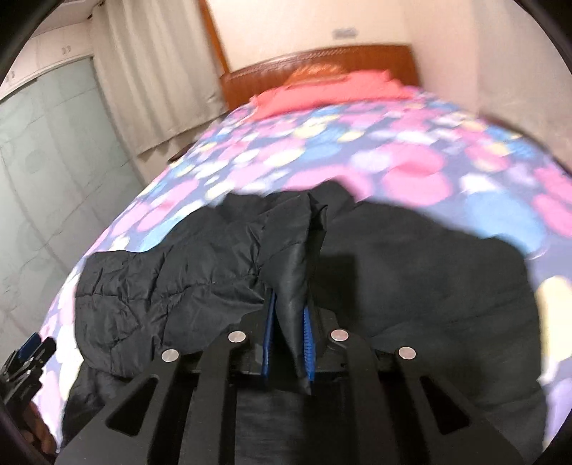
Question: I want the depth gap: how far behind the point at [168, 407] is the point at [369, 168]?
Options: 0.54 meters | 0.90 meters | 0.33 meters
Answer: 0.33 meters

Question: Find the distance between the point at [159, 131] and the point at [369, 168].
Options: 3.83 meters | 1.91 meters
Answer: 1.91 meters

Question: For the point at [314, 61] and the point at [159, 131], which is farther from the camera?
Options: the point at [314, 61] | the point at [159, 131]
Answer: the point at [159, 131]

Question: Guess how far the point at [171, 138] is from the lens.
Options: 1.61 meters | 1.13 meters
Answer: 1.61 meters

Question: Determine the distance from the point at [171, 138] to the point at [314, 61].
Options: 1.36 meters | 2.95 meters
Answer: 1.36 meters

